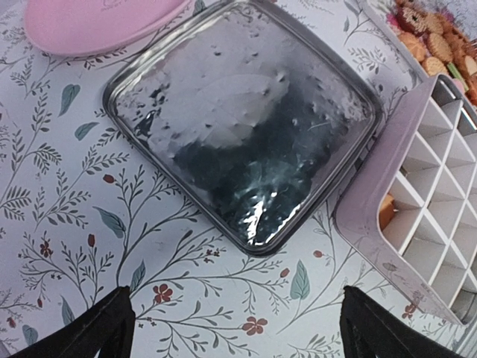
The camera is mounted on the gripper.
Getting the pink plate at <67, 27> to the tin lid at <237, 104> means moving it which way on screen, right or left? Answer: right
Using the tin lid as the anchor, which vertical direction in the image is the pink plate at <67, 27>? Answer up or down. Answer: up
